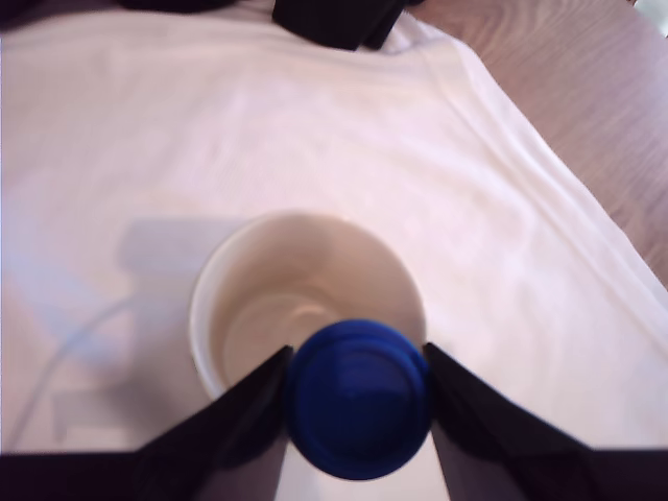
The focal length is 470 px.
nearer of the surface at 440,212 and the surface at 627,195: the surface at 440,212
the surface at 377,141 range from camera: 34.8 centimetres
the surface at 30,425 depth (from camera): 22.1 centimetres
